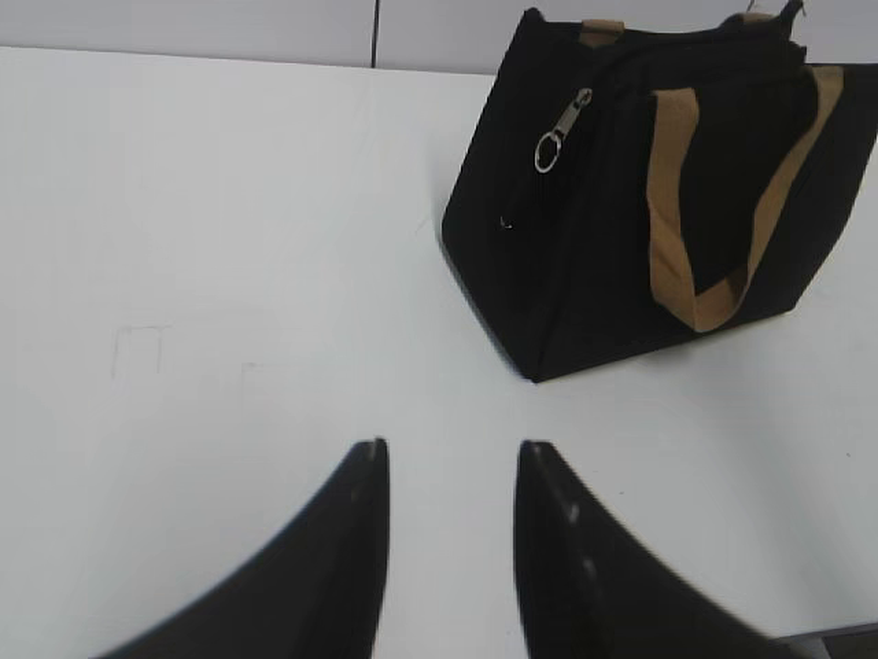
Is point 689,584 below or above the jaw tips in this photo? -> below
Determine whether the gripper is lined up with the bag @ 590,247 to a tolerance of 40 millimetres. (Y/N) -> N
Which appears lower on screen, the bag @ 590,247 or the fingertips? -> the fingertips
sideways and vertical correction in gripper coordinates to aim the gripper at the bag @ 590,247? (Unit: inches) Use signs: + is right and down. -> [3.0, 0.9]
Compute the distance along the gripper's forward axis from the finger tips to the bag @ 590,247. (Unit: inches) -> 9.9
